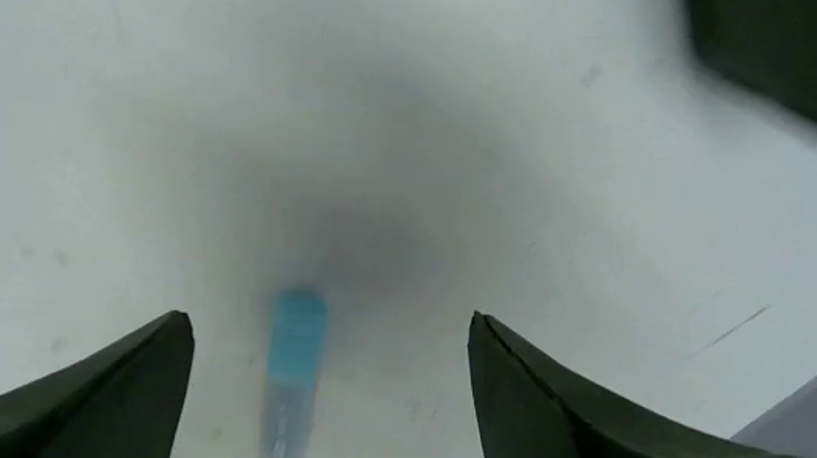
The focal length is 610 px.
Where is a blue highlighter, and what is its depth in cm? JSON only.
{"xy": [301, 310], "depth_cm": 26.9}
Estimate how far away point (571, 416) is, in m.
0.08
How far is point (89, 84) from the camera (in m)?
0.24
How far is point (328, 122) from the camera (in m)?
0.24
